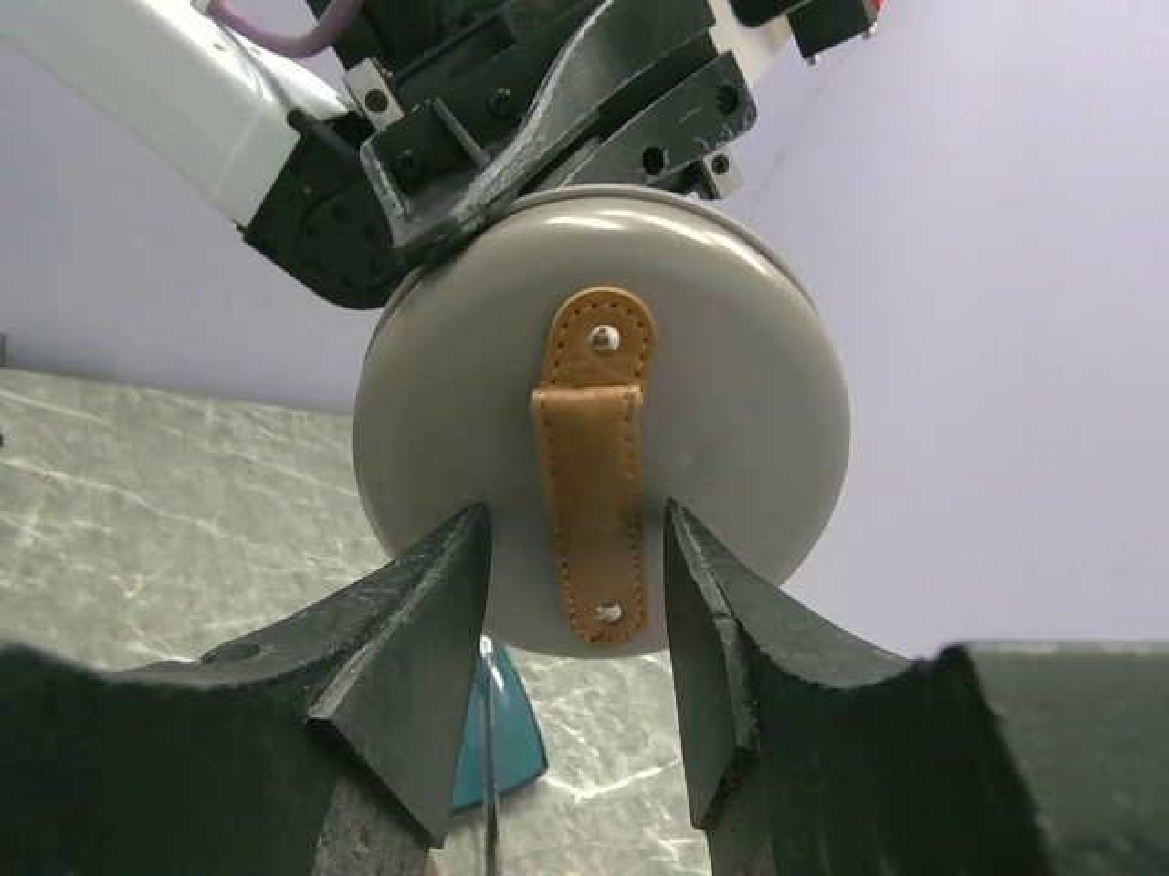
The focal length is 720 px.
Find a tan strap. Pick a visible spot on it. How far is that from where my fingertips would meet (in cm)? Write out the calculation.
Where the fingertips would meet: at (572, 523), depth ≈ 14.9 cm
Tan strap: at (594, 466), depth ≈ 13.3 cm
Ahead = object depth - fingertip depth = 13.3 - 14.9 = -1.6 cm
Right of the fingertips ≈ 0.5 cm
Down from the fingertips ≈ -1.3 cm
Total distance = sqrt(ahead^2 + right^2 + down^2) = sqrt((-1.6)^2 + 0.5^2 + (-1.3)^2) = 2.1 cm
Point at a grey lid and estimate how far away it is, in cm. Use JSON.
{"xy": [733, 365], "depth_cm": 13.5}
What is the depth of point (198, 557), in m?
0.59
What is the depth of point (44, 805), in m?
0.04
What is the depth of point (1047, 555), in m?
0.58
